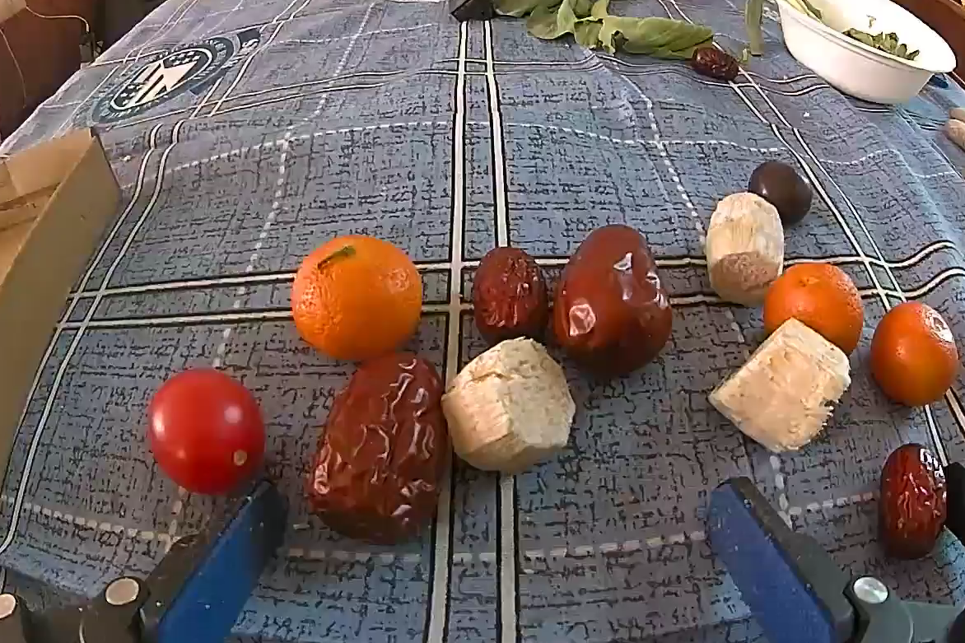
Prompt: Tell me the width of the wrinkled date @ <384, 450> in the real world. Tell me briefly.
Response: About 2.6 cm.

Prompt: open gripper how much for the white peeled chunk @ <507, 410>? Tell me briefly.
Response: Somewhere near 2.8 cm.

